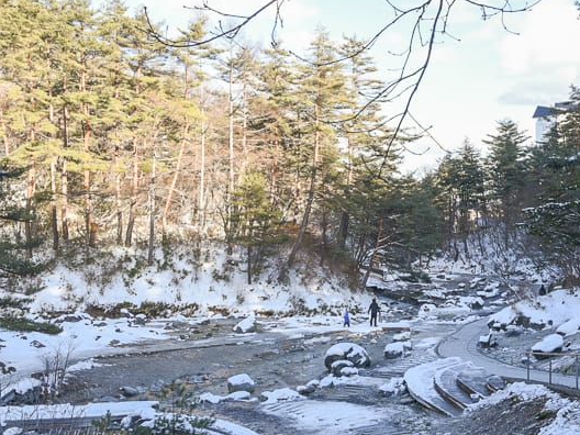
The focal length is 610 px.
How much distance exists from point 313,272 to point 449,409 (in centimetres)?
2703

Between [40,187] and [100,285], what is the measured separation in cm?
700

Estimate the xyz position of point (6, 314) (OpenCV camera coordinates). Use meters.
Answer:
(-8.88, 3.13, 20.51)

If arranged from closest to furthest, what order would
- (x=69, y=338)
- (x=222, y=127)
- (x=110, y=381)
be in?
(x=110, y=381) < (x=69, y=338) < (x=222, y=127)

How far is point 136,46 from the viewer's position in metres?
37.2

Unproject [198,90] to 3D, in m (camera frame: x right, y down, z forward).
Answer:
(-6.27, -8.86, 44.99)

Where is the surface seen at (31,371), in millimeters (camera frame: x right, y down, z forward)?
(-8708, 5312, 21823)

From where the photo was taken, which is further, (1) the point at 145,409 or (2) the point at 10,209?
(2) the point at 10,209

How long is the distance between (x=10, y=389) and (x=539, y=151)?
27.9 metres

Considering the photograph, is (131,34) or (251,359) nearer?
(251,359)

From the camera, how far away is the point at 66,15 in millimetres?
35727

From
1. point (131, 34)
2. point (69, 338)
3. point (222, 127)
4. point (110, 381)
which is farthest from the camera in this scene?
point (222, 127)

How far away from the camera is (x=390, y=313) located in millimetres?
38951

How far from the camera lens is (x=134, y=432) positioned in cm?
1492

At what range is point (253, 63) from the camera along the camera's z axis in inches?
1595

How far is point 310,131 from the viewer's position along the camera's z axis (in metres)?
31.0

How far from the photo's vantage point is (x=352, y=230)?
46279 millimetres

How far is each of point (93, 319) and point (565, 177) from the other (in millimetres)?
24048

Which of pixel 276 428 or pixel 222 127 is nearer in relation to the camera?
pixel 276 428

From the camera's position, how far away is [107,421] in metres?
11.4

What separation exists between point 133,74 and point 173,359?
67.5 feet

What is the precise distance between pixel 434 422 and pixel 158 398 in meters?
8.75

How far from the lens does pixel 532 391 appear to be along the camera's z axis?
463 inches
